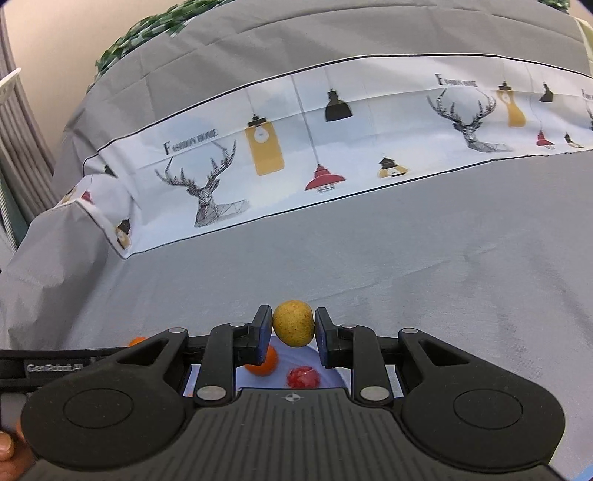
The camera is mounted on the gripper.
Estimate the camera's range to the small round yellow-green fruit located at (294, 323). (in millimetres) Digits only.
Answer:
130
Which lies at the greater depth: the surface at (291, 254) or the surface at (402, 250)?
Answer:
surface at (291, 254)
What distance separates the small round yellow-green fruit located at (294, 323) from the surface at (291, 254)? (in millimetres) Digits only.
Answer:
286
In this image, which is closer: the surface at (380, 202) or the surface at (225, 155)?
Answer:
surface at (380, 202)
